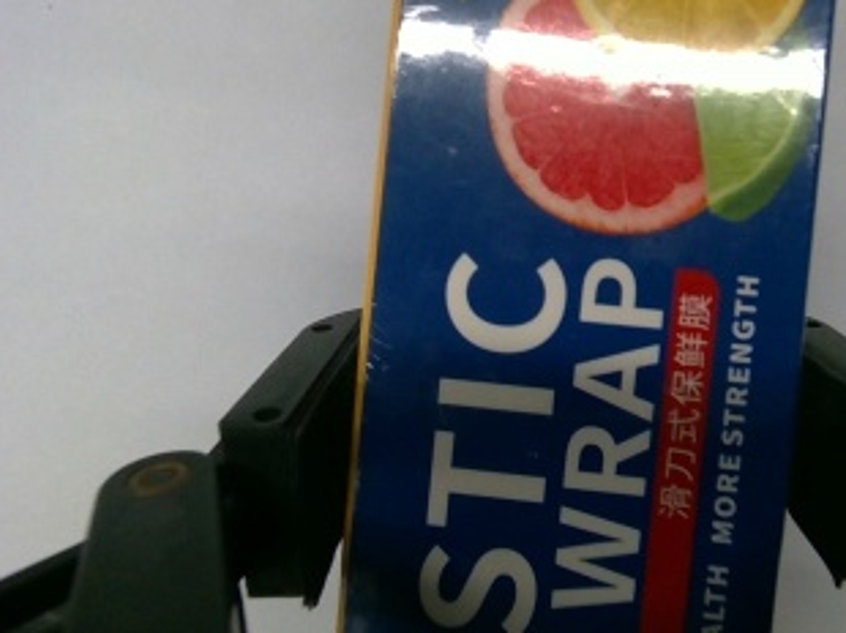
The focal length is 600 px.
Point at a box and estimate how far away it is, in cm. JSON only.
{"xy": [588, 252], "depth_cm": 6.4}
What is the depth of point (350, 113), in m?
0.13
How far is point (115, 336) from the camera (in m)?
0.13
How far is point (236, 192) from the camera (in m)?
0.13
